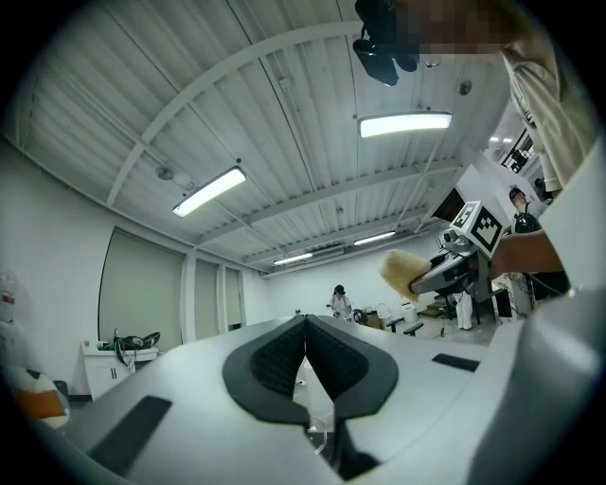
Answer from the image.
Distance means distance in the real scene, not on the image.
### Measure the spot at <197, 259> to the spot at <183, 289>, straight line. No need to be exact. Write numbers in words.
Three feet

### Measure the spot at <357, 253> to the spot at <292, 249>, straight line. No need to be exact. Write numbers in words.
Seven feet

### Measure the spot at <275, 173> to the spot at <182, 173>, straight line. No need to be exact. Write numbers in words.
Four feet

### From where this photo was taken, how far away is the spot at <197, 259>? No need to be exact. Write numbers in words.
Ten feet

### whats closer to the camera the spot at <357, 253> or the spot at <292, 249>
The spot at <292, 249>

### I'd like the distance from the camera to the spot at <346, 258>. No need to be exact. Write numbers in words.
Sixteen feet

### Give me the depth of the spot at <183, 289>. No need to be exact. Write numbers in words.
Eight feet

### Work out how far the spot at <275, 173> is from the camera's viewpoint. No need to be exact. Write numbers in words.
Six feet

